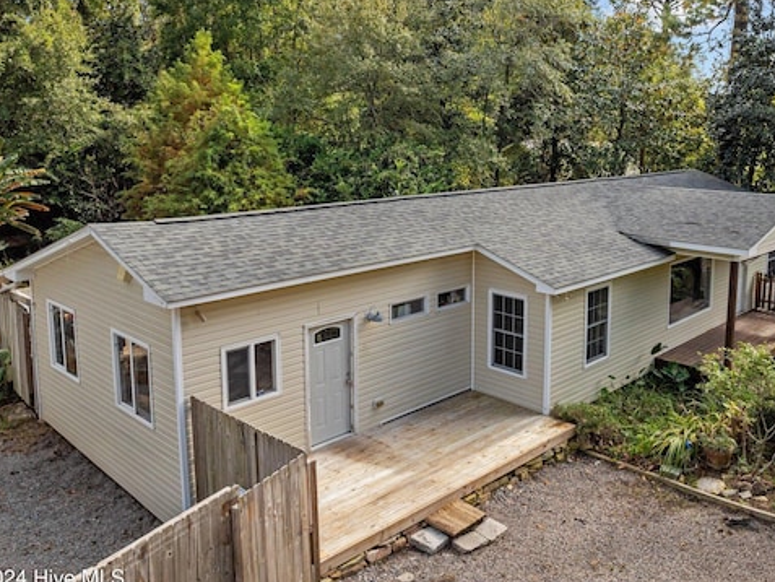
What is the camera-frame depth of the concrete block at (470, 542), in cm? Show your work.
Edges: (454, 550), (484, 535)
True size across the line of sight ≈ 36.5 cm
Apparent size = √((484 - 454)² + (550 - 535)²) = 34 px
Focal length ≈ 660 px
Distance from the camera = focal length · true size / apparent size = 660 · 36.5 / 34 = 708.5 cm
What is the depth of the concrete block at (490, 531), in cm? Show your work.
Edges: (481, 522), (503, 536)
True size across the line of sight ≈ 29.8 cm
Apparent size = √((503 - 481)² + (536 - 522)²) = 26 px
Distance from the camera = focal length · true size / apparent size = 660 · 29.8 / 26 = 756.5 cm
